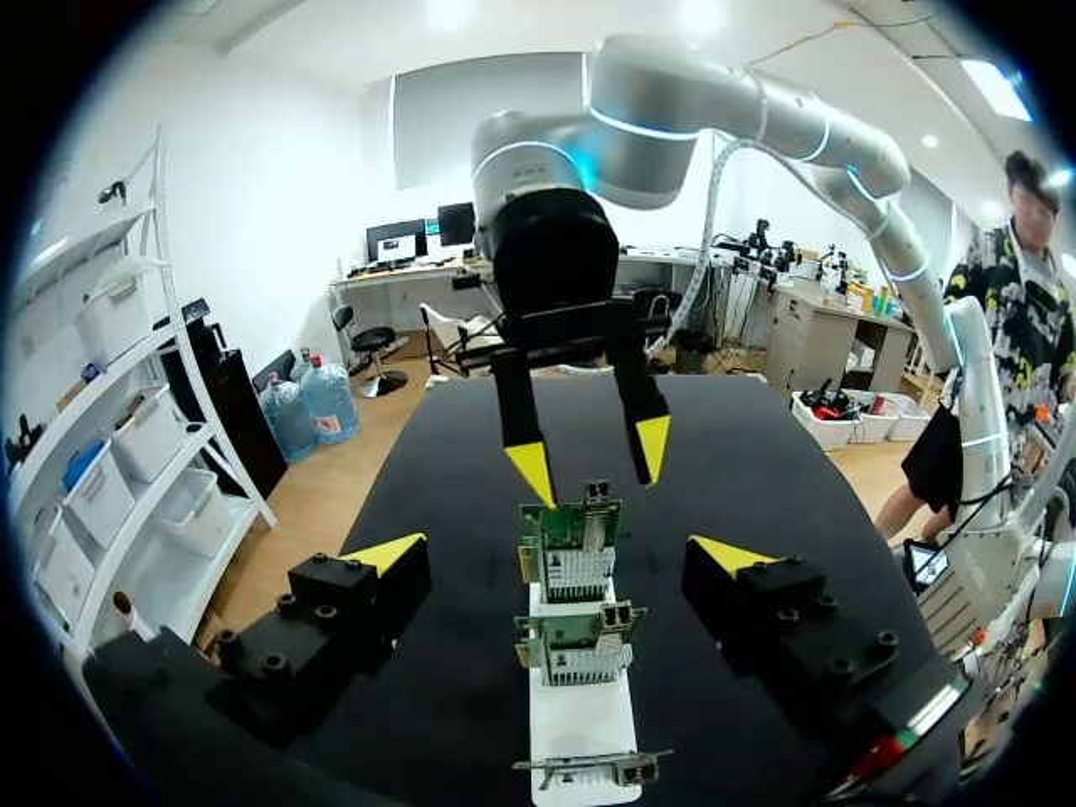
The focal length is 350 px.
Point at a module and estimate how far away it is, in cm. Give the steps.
Position in the image: (569, 553)
Edges: (523, 542), (616, 542)
Span in pixels = 616 - 523 = 93 px
True span ≈ 6.5 cm
Depth = focal length * true span / span in pixels = 350 * 6.5 / 93 = 24.5 cm
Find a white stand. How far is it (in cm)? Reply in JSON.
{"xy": [559, 715], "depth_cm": 20.2}
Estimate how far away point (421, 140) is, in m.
2.164
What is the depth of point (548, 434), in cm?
52.8
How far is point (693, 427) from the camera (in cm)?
53.0
